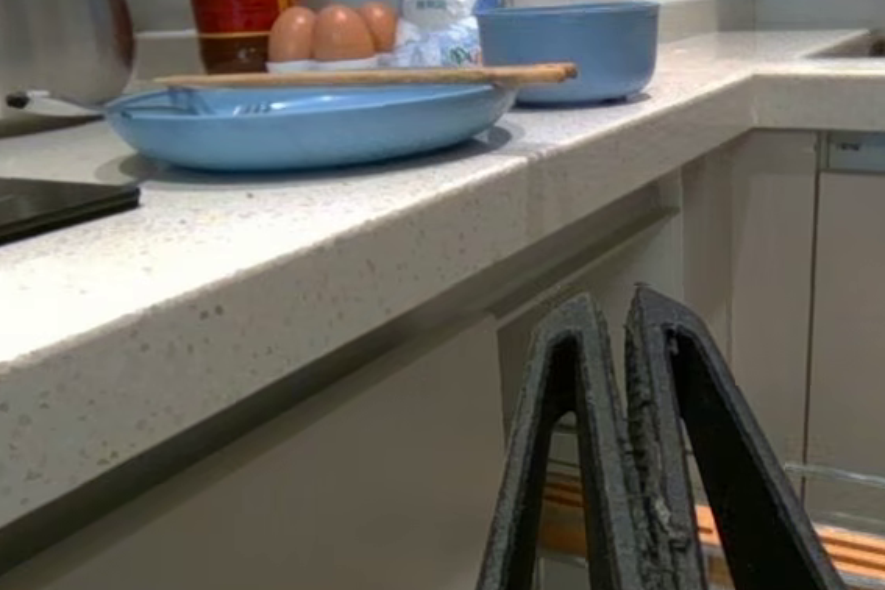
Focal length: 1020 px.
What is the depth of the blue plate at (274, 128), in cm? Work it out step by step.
Physical span ≈ 16.5 cm
Edges: (116, 132), (492, 123)
Span in the image = √((492 - 116)² + (132 - 123)²) = 376 px
Distance from the camera = focal length × physical span / span in the image = 1020 × 16.5 / 376 = 44.8 cm
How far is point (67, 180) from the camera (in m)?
0.45
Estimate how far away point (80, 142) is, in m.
0.57
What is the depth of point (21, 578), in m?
0.28
